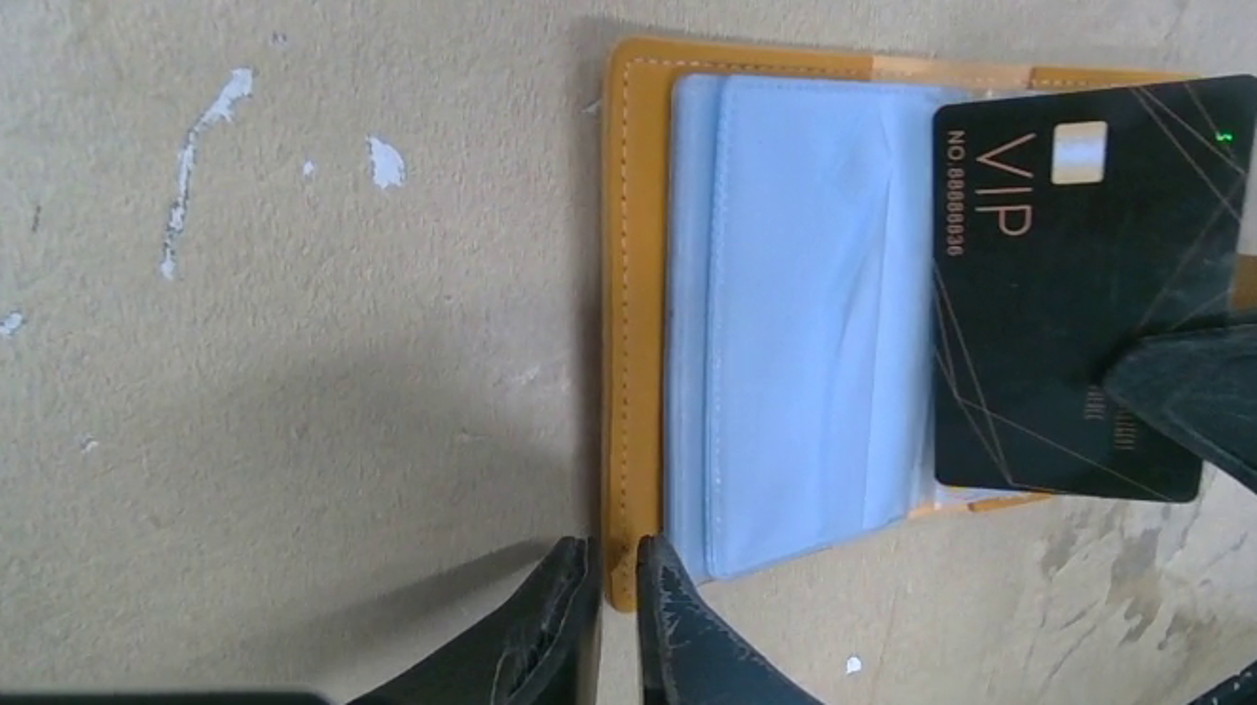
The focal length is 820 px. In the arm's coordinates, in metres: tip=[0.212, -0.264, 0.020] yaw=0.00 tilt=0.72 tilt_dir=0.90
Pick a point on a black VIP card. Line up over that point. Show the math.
Black VIP card: pixel (1093, 177)
Where the gripper would land: (589, 529)
Gap right in the image: about 0.088 m
Gap up in the image: about 0.067 m
Image right, in the arm's axes = (cos(yaw), sin(yaw)) = (cos(0.00), sin(0.00)) = (1.000, 0.000)
Image up, in the arm's axes = (-sin(yaw), cos(yaw)) = (0.000, 1.000)
Move = gap right * image right + gap up * image up = 0.088 * (1.000, 0.000) + 0.067 * (0.000, 1.000) = (0.088, 0.067) m
New position = tip + move = (0.212, -0.264) + (0.088, 0.067) = (0.300, -0.197) m
Distance to move = sqrt(0.088^2 + 0.067^2) = 0.111 m
Lined up to begin with (within 0.02 m)? 0.111 >= 0.02, so no
